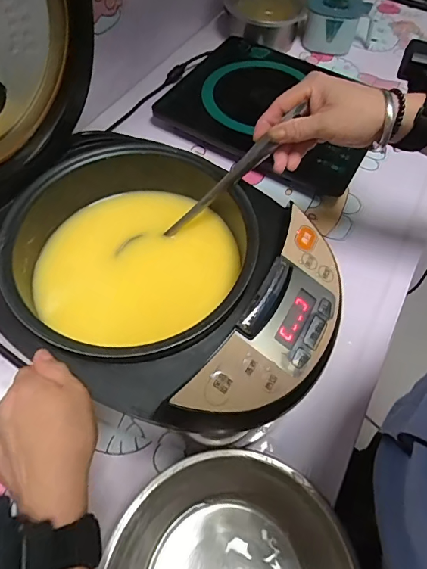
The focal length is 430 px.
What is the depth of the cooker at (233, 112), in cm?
74.5
